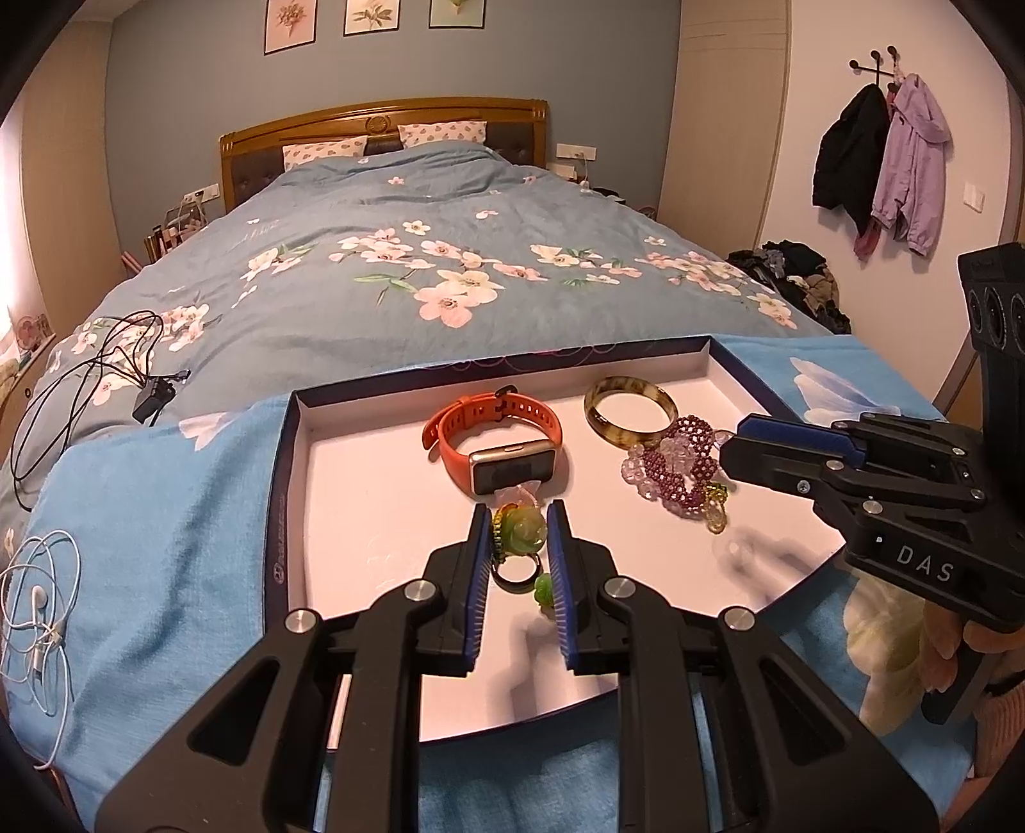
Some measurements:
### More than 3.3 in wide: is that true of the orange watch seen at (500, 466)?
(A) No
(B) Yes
A

